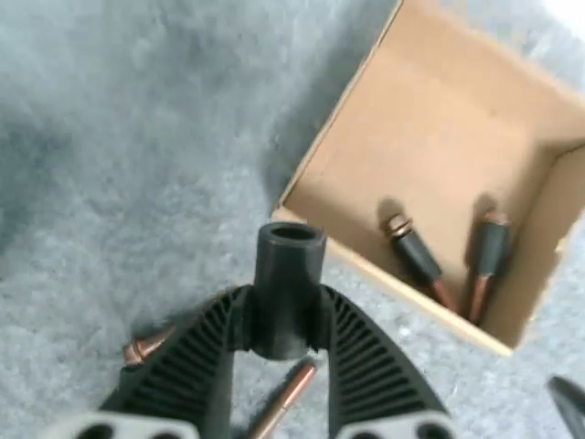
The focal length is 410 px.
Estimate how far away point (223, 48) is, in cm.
27.6
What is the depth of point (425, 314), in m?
0.27
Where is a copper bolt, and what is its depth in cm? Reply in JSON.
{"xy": [277, 409], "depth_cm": 25.3}
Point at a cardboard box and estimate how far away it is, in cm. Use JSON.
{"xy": [445, 125], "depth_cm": 28.3}
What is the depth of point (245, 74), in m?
0.28
